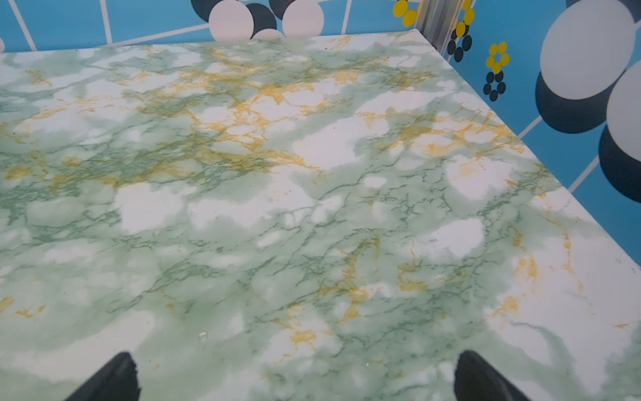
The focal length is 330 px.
Along the viewing direction, how far away is pixel column 146, row 312 in cm?
Its depth is about 17.4 cm.
Depth comparison between pixel column 260, row 345 and pixel column 158, row 128: which is farther?
Pixel column 158, row 128, it's more distant.
What distance is pixel column 93, row 365 from the camera at in cm?
Somewhere near 15.5 cm.
Pixel column 391, row 399: more than 12 cm from the lens or not? Answer yes or no.
Yes
Which one's further back, pixel column 20, row 238 or pixel column 449, row 183?
Pixel column 449, row 183, it's more distant.
